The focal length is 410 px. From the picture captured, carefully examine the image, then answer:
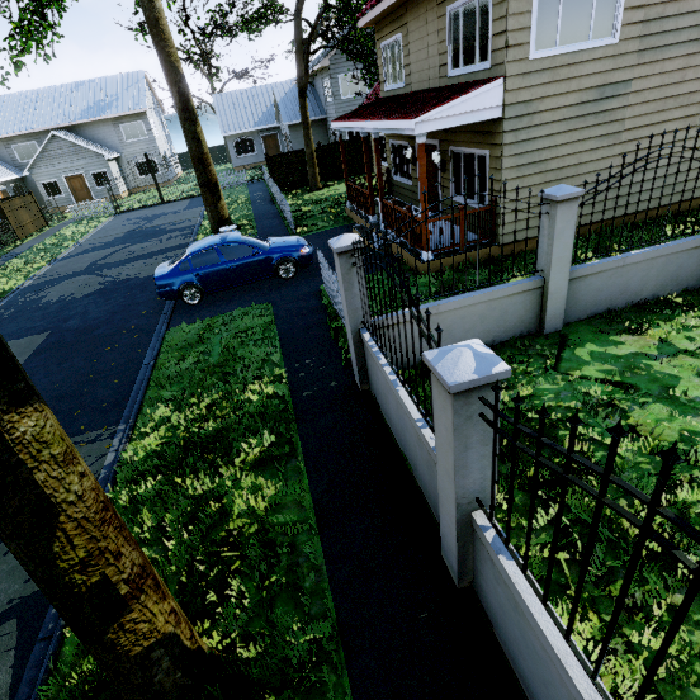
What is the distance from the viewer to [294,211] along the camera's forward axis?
18996mm

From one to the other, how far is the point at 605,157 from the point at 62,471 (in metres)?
11.8

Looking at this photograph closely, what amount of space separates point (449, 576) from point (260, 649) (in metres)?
1.88

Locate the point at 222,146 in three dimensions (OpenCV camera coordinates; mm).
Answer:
(-15692, -24944, 48543)

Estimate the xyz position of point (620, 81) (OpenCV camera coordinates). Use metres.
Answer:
(5.81, -5.79, 8.90)

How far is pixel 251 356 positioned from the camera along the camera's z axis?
8.11m

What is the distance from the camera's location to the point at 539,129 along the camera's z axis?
352 inches

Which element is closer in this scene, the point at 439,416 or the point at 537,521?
the point at 439,416

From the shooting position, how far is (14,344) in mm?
10918

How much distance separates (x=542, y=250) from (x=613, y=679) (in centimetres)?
540

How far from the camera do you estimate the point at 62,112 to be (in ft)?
109

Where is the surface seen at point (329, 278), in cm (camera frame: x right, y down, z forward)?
(-48, -159, 892)

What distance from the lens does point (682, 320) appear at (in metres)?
6.79

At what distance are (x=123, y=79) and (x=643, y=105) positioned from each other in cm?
4249

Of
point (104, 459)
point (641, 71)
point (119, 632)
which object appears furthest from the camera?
point (641, 71)

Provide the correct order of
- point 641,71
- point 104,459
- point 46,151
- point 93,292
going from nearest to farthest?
1. point 104,459
2. point 641,71
3. point 93,292
4. point 46,151

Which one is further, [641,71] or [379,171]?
[379,171]

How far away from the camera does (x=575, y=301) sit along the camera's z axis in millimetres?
7086

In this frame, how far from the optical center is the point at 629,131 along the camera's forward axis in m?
9.49

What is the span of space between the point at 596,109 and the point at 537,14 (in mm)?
2459

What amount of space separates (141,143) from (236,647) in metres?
41.7

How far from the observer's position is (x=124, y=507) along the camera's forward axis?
17.9ft
